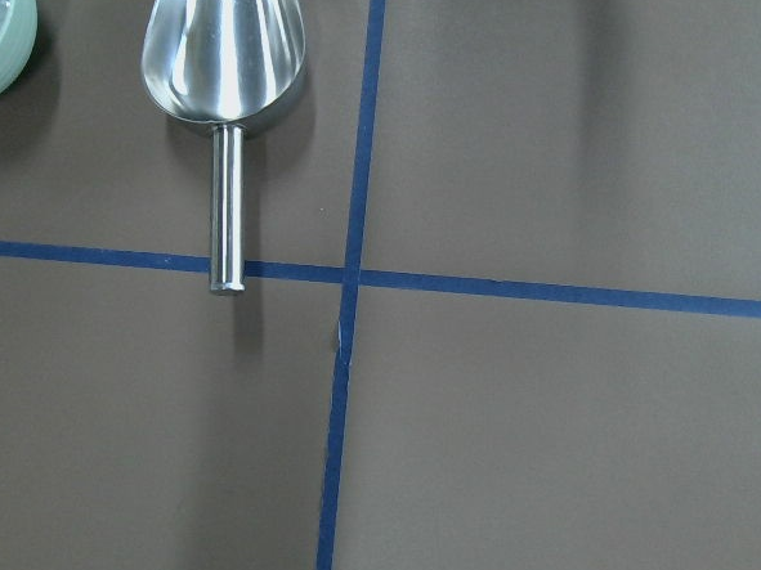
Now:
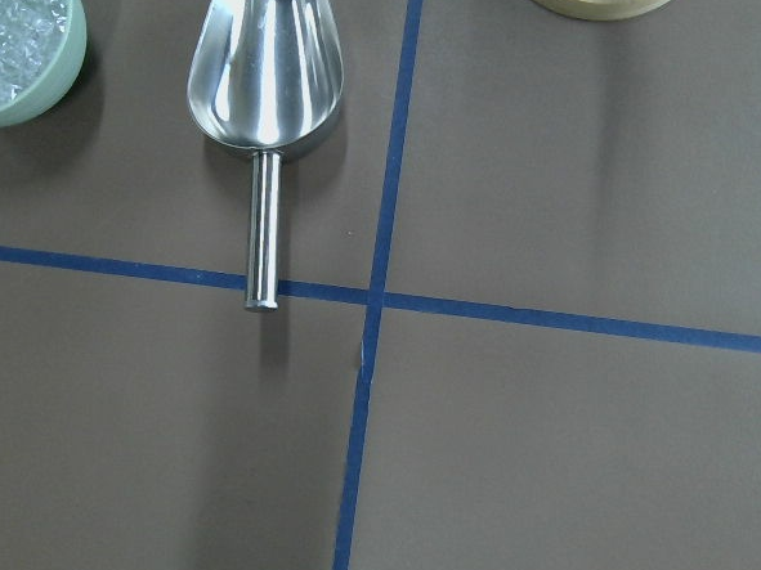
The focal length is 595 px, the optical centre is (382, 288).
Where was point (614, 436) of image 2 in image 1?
[605, 410]
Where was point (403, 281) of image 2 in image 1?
[379, 257]
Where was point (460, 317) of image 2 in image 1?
[440, 292]
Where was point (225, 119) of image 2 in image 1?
[184, 93]
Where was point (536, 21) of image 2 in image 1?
out of view
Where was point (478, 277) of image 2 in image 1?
[457, 250]
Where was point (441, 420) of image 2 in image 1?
[423, 400]
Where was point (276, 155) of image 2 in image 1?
[237, 128]
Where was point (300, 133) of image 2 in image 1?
[263, 104]
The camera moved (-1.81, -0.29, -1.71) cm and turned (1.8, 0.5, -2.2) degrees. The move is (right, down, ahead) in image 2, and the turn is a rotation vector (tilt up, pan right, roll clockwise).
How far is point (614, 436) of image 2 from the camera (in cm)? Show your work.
Match in image 1: (605, 410)
Lens distortion: small
Without the rotation = (605, 410) rotated by (-1.8, -0.5, 2.2) degrees = (595, 438)
Parallax in x = 595 − 614 = -19 px
Pixels from centre = 595 − 382 = 213 px
Depth = (focal length × move right − pixels from centre × move ahead) / parallax = (595 × (-1.81) − 213 × (-1.71)) / (-19) = (-1076.95 − (-364.23)) / (-19) = -712.72 / (-19) = 37.5 cm
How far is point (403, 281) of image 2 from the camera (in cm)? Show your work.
Match in image 1: (379, 257)
Lens distortion: small
Without the rotation = (379, 257) rotated by (-1.8, -0.5, 2.2) degrees = (375, 276)
Parallax in x = 375 − 403 = -28 px
Pixels from centre = 375 − 382 = -7 px
Depth = (focal length × move right − pixels from centre × move ahead) / parallax = (595 × (-1.81) − (-7) × (-1.71)) / (-28) = (-1076.95 − 11.97) / (-28) = -1088.92 / (-28) = 38.9 cm
